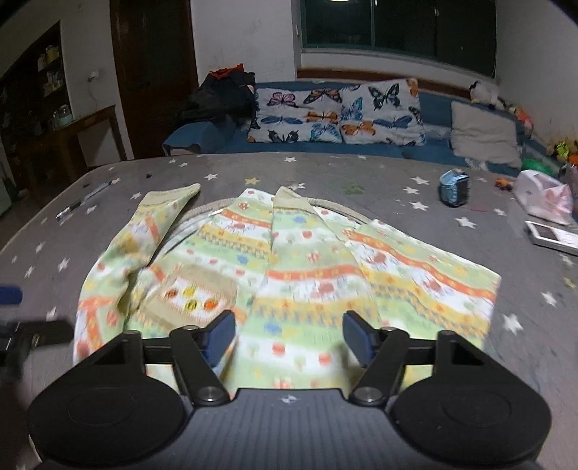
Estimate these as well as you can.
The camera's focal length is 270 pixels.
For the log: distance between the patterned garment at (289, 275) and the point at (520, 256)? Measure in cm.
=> Around 29.4 cm, point to point.
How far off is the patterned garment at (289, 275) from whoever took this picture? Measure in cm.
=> Roughly 24.4 cm from the viewpoint.
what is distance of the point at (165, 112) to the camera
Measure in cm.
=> Maybe 200.2 cm.
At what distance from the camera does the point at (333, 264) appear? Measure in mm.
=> The depth is 237 mm.
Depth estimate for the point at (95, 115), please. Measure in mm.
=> Its depth is about 1730 mm.
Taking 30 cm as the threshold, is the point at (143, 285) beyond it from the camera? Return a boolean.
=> False
